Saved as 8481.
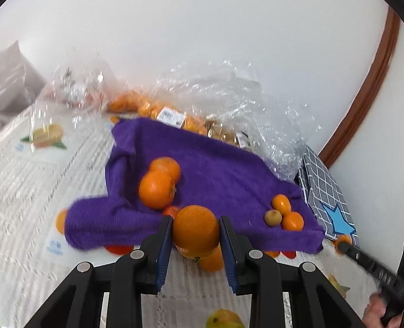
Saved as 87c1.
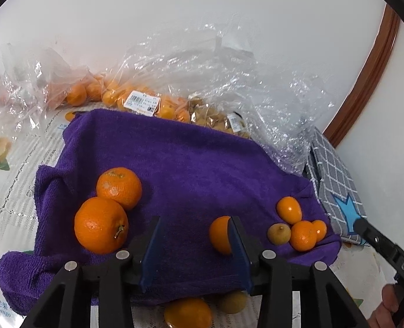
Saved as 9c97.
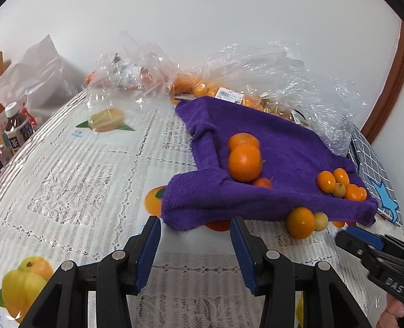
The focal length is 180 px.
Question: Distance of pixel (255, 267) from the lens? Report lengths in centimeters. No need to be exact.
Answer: 7cm

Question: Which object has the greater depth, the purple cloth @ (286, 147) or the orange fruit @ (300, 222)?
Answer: The purple cloth

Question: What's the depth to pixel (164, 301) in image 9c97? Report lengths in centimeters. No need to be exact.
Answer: 9cm

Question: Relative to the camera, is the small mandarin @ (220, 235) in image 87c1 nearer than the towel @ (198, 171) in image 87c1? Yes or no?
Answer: Yes

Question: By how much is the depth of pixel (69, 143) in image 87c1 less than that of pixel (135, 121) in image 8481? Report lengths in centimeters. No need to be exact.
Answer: 13cm

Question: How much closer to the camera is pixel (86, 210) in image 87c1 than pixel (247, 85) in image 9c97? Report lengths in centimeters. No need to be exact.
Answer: 30cm

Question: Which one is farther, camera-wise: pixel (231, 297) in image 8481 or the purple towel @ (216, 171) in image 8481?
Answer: The purple towel @ (216, 171) in image 8481

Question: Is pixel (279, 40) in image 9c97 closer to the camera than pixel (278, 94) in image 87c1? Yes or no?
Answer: No

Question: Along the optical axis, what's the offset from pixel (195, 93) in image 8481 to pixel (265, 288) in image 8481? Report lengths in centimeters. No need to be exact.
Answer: -37cm

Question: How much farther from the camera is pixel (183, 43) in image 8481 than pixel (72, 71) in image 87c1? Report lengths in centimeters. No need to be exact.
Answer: 15cm

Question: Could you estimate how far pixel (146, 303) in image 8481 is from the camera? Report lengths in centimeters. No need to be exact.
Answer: 11cm

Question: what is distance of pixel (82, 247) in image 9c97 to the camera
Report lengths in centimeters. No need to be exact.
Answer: 10cm

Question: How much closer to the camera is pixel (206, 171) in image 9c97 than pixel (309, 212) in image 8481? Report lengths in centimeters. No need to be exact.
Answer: 15cm

